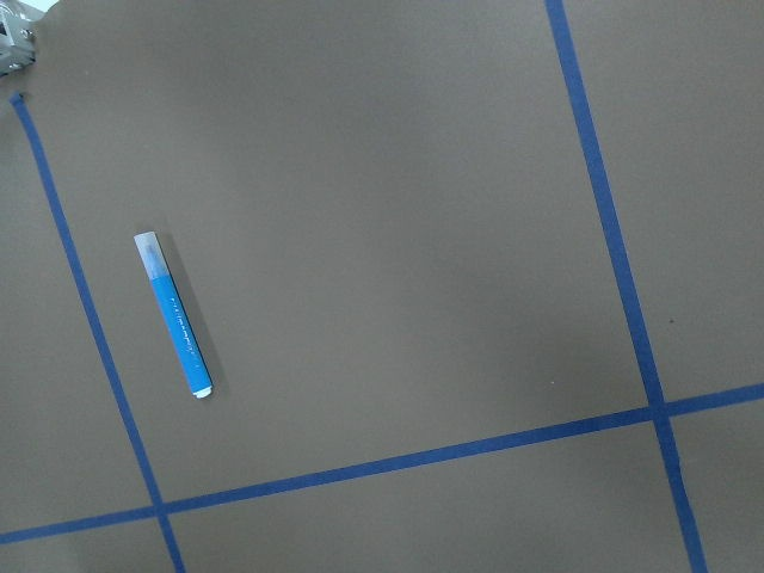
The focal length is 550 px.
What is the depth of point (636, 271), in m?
0.356
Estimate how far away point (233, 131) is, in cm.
40.4
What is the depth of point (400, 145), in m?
0.378
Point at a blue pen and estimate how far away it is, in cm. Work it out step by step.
Pixel: (197, 376)
Edges: (143, 234), (205, 396)
Size in the image = sqrt((205 - 143)^2 + (396 - 234)^2) = 173 px
True size ≈ 13.3 cm
Depth = focal length * true size / size in the image = 550 * 13.3 / 173 = 42.3 cm
